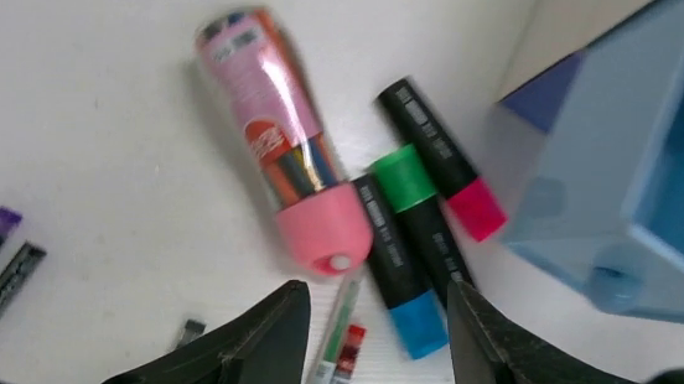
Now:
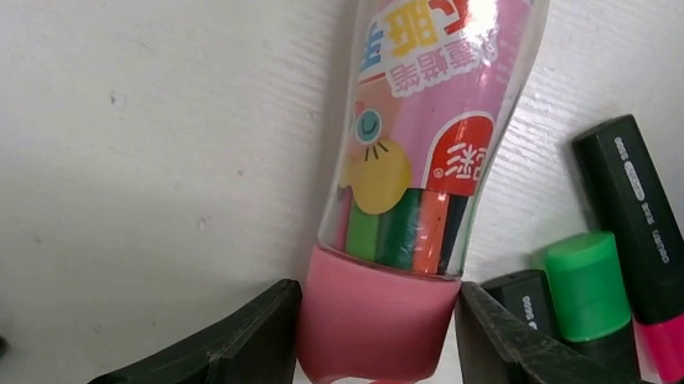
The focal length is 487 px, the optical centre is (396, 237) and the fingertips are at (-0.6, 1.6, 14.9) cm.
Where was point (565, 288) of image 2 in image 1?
[388, 179]
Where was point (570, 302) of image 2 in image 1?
[394, 189]
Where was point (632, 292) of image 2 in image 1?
[435, 179]
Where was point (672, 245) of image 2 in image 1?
[452, 145]
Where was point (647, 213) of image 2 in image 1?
[429, 130]
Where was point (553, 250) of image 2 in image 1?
[378, 162]
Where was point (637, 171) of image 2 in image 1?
[420, 105]
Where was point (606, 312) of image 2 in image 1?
[417, 189]
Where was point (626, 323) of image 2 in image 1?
[433, 195]
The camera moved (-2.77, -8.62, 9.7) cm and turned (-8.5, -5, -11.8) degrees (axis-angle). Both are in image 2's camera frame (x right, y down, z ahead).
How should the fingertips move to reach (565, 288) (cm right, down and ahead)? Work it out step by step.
In image 1: (388, 179)
Lens distortion: small
With the camera's turn undone = (388, 179) rotated by (8.5, 5, 11.8) degrees = (451, 108)
Parallax in y = 108 - 288 = -180 px
Pixels from centre = 108 - 237 = -129 px
Depth = (focal length * move down - pixels from centre * move ahead) / parallax = (487 * (-8.62) - (-129) * 9.7) / (-180) = (-4197.94 - (-1251.3)) / (-180) = -2946.64 / (-180) = 16.4 cm
Right of the camera = (x - centre x) * depth / focal length = (565 - 396) * 16.4 / 487 = 5.7 cm
Down from the camera = (y - centre y) * depth / focal length = (288 - 237) * 16.4 / 487 = 1.7 cm
From the fingertips = (right, down, depth) - fingertips = (5.7, 1.7, 16.4) - (-0.6, 1.6, 14.9) = (6.3, 0.1, 1.5) cm
If I closed now, would that point be between the fingertips? no
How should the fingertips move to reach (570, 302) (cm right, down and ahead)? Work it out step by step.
In image 1: (394, 189)
Lens distortion: small
With the camera's turn undone = (394, 189) rotated by (8.5, 5, 11.8) degrees = (455, 120)
Parallax in y = 120 - 302 = -182 px
Pixels from centre = 120 - 237 = -117 px
Depth = (focal length * move down - pixels from centre * move ahead) / parallax = (487 * (-8.62) - (-117) * 9.7) / (-182) = (-4197.94 - (-1134.9)) / (-182) = -3063.04 / (-182) = 16.8 cm
Right of the camera = (x - centre x) * depth / focal length = (570 - 396) * 16.8 / 487 = 6.0 cm
Down from the camera = (y - centre y) * depth / focal length = (302 - 237) * 16.8 / 487 = 2.2 cm
From the fingertips = (right, down, depth) - fingertips = (6.0, 2.2, 16.8) - (-0.6, 1.6, 14.9) = (6.6, 0.6, 1.9) cm
If I closed now, would that point be between the fingertips? no
